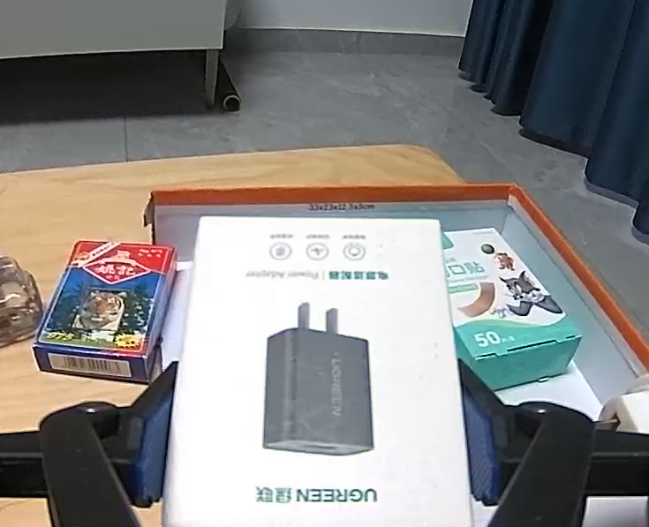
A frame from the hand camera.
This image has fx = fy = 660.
* **depth of the spot at pixel 250,73:** 157 cm
* **depth reading for the orange tray near 584,276:** 34 cm
* **the spot at pixel 416,194 depth from viewpoint:** 38 cm
* **3D dist the white charger box near 319,373 to the orange tray near 584,276:** 27 cm
